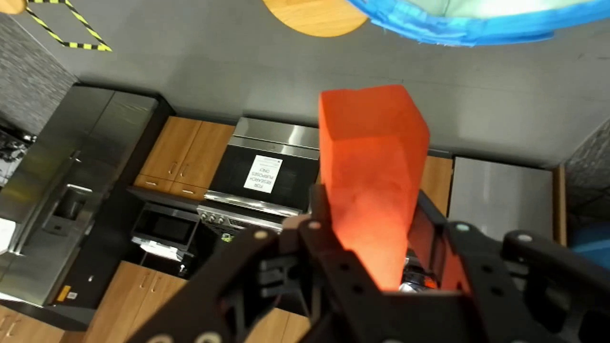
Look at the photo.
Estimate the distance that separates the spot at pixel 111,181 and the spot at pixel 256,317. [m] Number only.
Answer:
2.727
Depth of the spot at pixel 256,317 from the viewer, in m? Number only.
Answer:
0.114
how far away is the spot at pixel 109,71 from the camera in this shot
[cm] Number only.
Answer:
274.8
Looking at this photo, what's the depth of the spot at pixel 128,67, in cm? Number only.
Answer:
261.3
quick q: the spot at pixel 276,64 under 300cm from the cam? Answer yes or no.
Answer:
Yes
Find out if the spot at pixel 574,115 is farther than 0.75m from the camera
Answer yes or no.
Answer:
Yes
